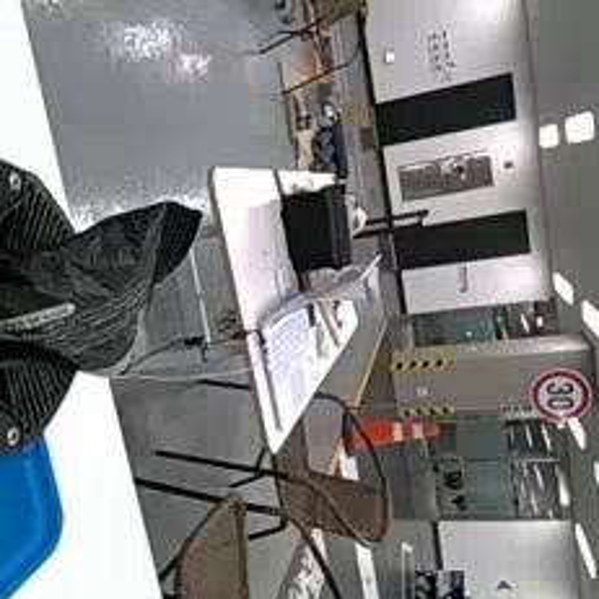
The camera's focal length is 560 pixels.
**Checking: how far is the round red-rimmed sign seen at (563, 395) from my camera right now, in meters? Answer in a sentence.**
That's 4.53 meters.

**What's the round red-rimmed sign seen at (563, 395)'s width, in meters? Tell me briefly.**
About 0.48 meters, judging by the image.

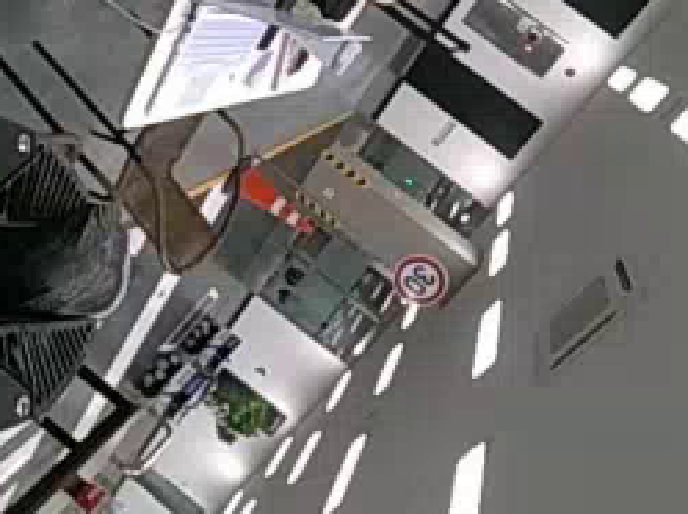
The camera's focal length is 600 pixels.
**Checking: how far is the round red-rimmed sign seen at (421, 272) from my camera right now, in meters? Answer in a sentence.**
That's 4.97 meters.

